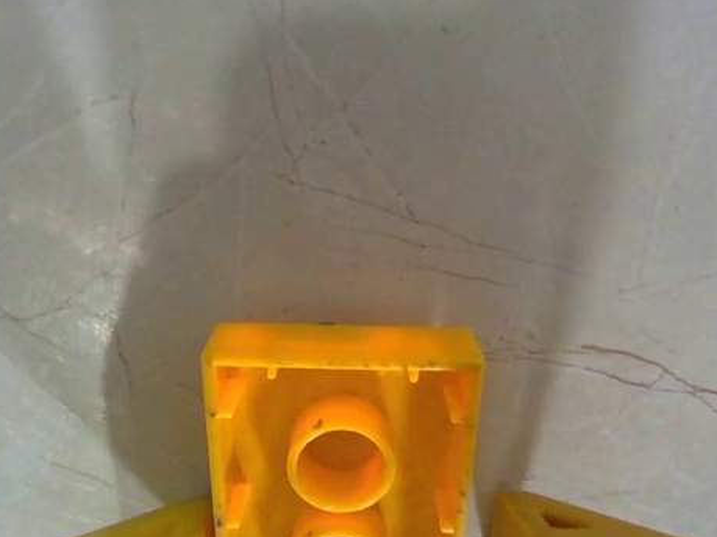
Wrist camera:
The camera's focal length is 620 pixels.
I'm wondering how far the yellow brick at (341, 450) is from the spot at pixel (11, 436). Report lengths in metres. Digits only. 0.048
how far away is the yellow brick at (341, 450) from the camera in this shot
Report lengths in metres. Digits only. 0.079
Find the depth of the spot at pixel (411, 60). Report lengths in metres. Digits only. 0.071
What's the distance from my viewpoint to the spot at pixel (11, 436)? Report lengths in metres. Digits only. 0.086
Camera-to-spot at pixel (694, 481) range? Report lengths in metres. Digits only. 0.090
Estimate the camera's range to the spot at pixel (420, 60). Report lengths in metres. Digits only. 0.071
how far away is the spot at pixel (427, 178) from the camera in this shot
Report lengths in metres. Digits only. 0.075
